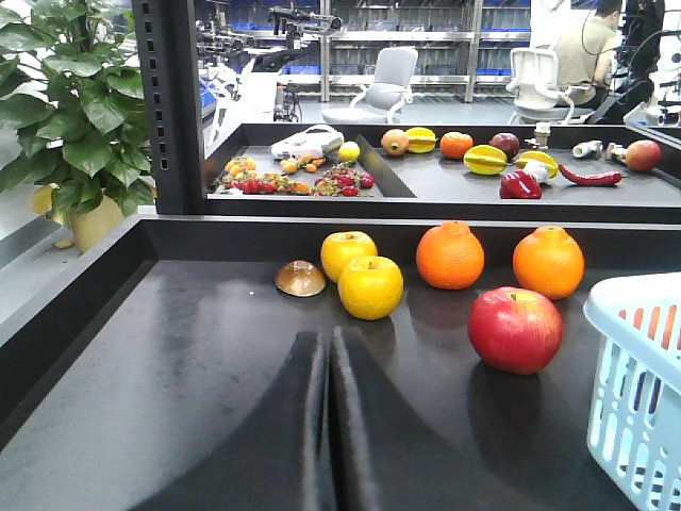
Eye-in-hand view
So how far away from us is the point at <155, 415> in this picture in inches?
19.6 in

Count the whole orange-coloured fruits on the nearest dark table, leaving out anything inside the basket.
Two

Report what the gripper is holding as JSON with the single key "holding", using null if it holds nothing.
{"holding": null}

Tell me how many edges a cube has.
12 edges

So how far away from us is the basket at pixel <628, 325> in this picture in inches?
15.0 in

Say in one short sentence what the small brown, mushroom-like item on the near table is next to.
The small brown item is next to the two yellow fruits.

